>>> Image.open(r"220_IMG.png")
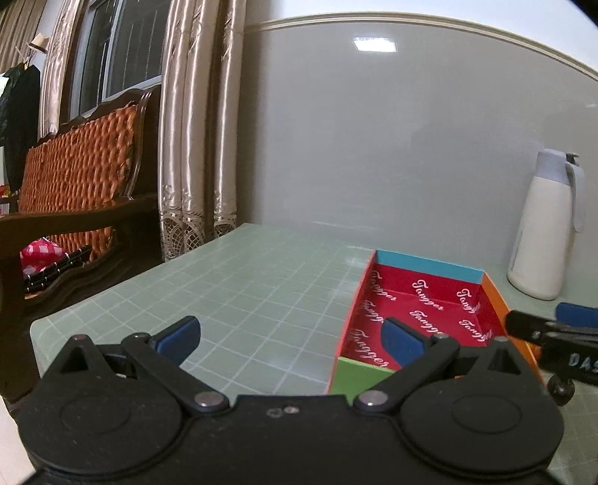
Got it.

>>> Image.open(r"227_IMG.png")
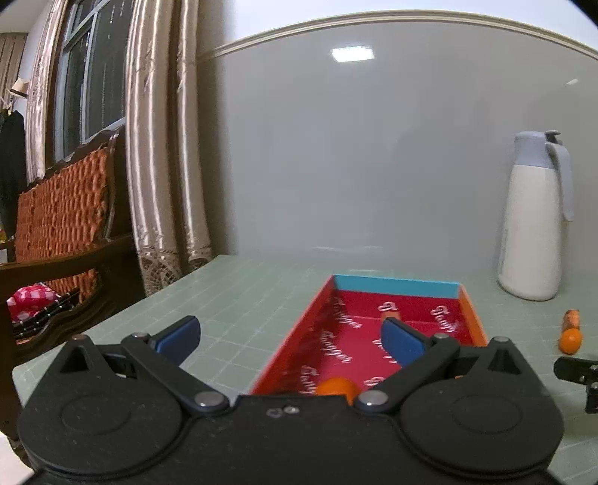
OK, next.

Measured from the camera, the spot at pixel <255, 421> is 0.053 metres away.
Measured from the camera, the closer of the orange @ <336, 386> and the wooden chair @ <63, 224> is the orange.
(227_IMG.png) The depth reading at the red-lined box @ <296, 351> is 0.235 metres.
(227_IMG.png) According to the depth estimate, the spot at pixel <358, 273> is 0.529 metres from the camera.
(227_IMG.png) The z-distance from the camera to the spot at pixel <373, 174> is 0.525 metres.
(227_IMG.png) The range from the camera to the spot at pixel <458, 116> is 0.422 metres.
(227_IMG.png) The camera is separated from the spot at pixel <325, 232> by 0.598 metres.
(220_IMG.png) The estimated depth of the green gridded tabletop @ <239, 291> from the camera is 0.362 metres.
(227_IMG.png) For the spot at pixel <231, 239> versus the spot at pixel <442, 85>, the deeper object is the spot at pixel <231, 239>.
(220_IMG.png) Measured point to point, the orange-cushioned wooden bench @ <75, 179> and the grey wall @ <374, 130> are 1.001 metres apart.
